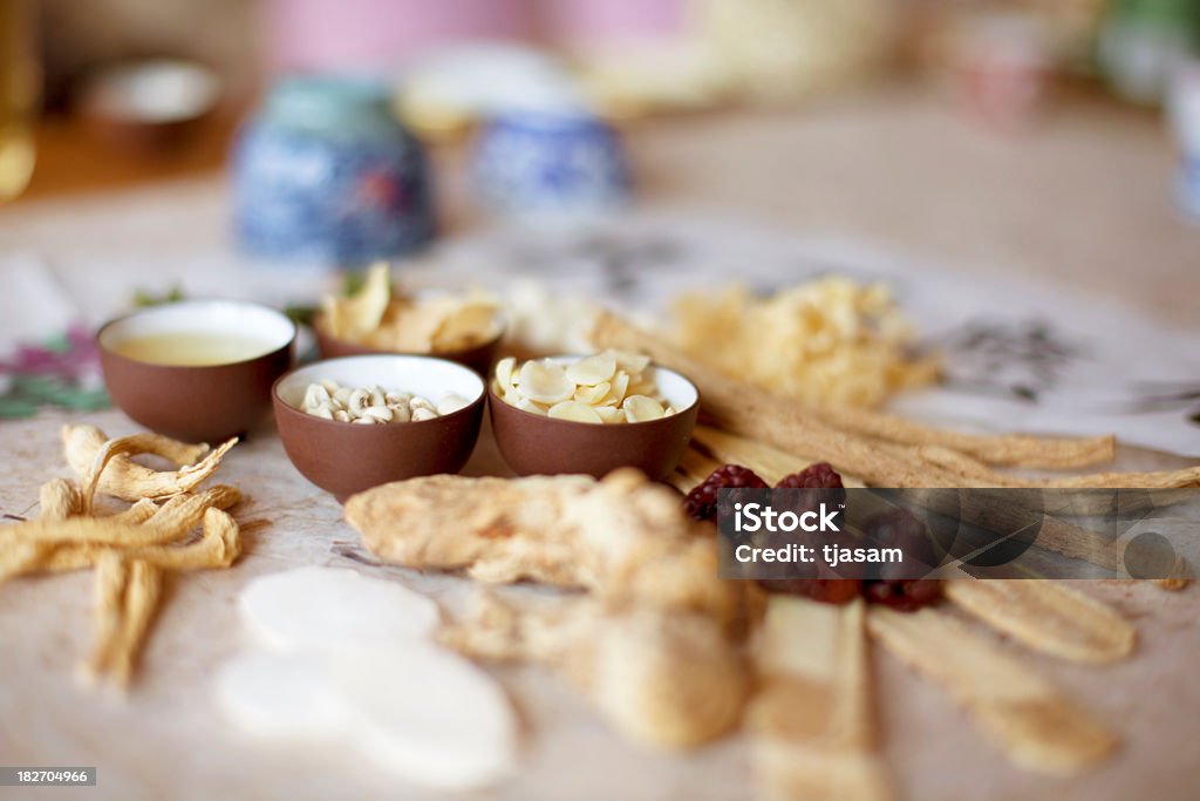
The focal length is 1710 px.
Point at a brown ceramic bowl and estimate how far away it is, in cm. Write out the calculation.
Pixel: (597, 439)
Edges: (496, 443), (695, 423)
Size in the image = √((695 − 496)² + (443 − 423)²) = 200 px
True size ≈ 5.4 cm
Depth = focal length × true size / size in the image = 1710 × 5.4 / 200 = 46.2 cm
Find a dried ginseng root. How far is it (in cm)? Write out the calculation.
Pixel: (624, 664)
Edges: (456, 623), (744, 700)
Size in the image = √((744 − 456)² + (700 − 623)²) = 298 px
True size ≈ 7.0 cm
Depth = focal length × true size / size in the image = 1710 × 7.0 / 298 = 40.2 cm
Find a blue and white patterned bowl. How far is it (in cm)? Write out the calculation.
Pixel: (329, 176)
Edges: (240, 137), (433, 223)
Size in the image = √((433 − 240)² + (223 − 137)²) = 211 px
True size ≈ 8.9 cm
Depth = focal length × true size / size in the image = 1710 × 8.9 / 211 = 72.1 cm
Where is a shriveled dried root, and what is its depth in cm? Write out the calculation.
Pixel: (840, 418)
Edges: (592, 339), (1110, 457)
Size in the image = √((1110 − 592)² + (457 − 339)²) = 531 px
True size ≈ 16.3 cm
Depth = focal length × true size / size in the image = 1710 × 16.3 / 531 = 52.5 cm
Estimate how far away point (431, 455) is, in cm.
46.5
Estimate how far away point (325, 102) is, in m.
0.72
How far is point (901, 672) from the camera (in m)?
0.43
